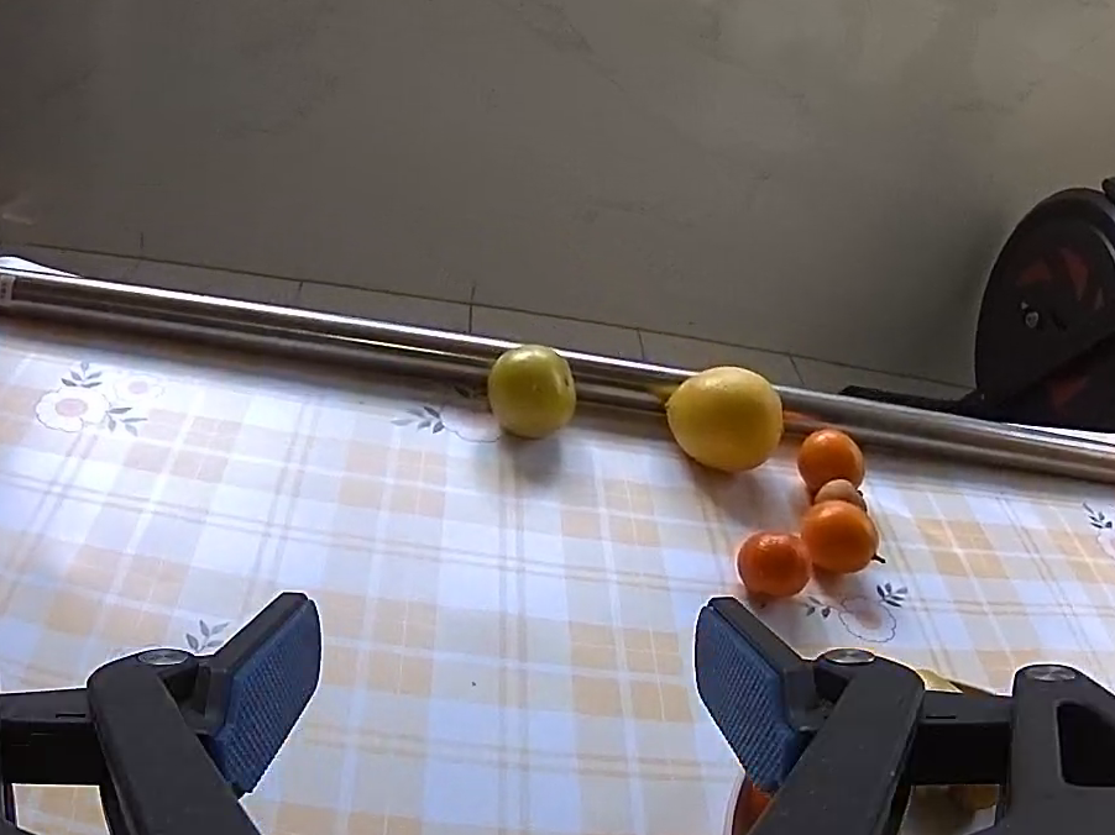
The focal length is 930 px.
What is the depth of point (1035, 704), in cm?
7.9
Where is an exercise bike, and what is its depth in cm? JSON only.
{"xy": [1100, 304], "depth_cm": 115.9}
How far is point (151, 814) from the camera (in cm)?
6.6
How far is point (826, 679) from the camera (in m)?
0.099
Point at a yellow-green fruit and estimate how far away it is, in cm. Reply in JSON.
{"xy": [722, 415], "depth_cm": 47.2}
